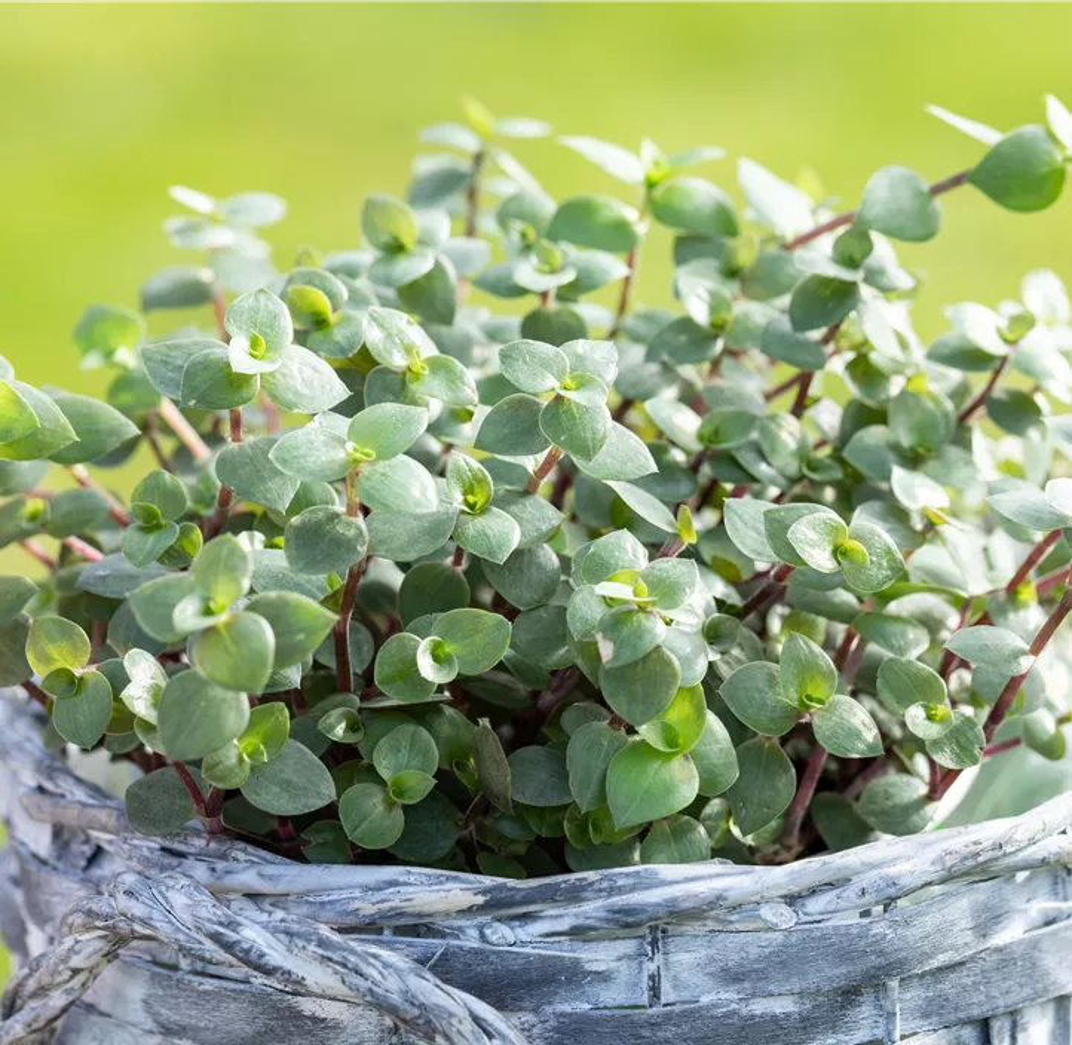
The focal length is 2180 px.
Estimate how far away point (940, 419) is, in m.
0.320
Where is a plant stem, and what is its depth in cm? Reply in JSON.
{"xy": [346, 600], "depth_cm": 28.0}
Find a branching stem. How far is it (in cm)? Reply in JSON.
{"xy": [852, 214], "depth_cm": 33.9}
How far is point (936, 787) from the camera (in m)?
0.303
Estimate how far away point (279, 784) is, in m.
0.272
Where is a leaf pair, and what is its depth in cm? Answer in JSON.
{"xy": [394, 790], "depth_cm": 27.4}
